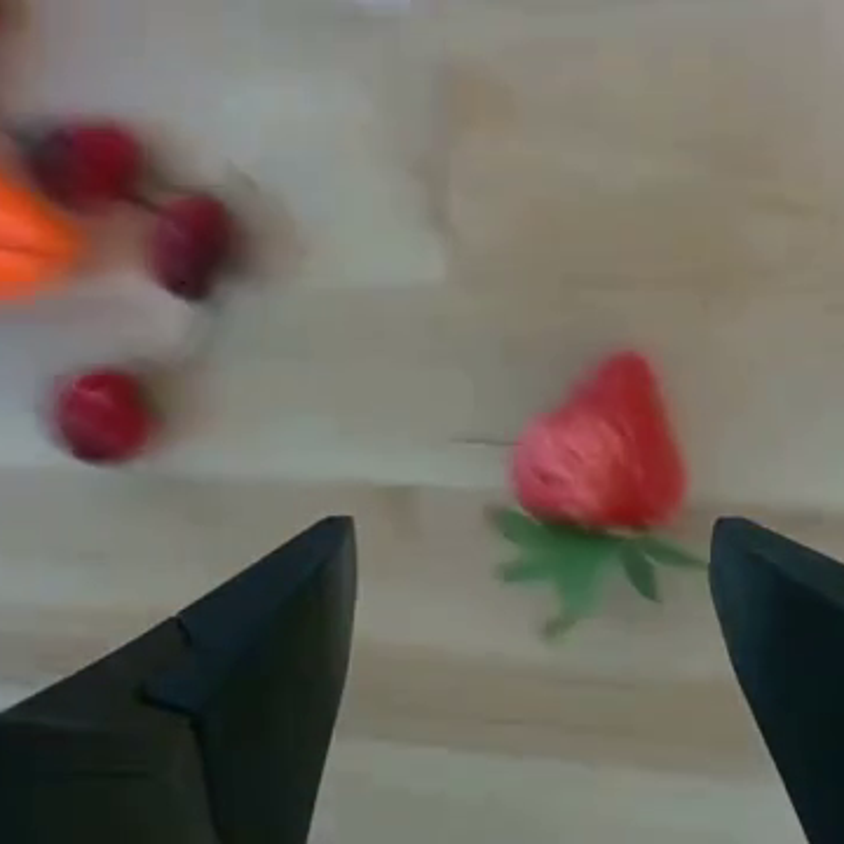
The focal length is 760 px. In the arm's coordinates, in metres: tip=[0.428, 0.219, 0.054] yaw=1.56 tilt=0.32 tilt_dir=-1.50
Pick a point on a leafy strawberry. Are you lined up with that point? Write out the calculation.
Leafy strawberry: pixel (601, 451)
Going straight down, the gripper lands at: (598, 459)
Error right in the picture ≈ 0.000 m
Error up in the picture ≈ 0.002 m
Picture right, in the arm's axes = (cos(yaw), sin(yaw)) = (cos(1.56), sin(1.56)) = (0.011, 1.000)
Picture up, in the arm's axes = (-sin(yaw), cos(yaw)) = (-1.000, 0.011)
Move = error right × picture right + error up × picture up = 0.000 × (0.011, 1.000) + 0.002 × (-1.000, 0.011) = (-0.002, 0.000) m
Target = tip + move = (0.428, 0.219) + (-0.002, 0.000) = (0.426, 0.219) m
Length of the move = √((-0.002)² + 0.000²) = 0.002 m
Lined up (within 0.02 m)? 0.002 < 0.02, so yes
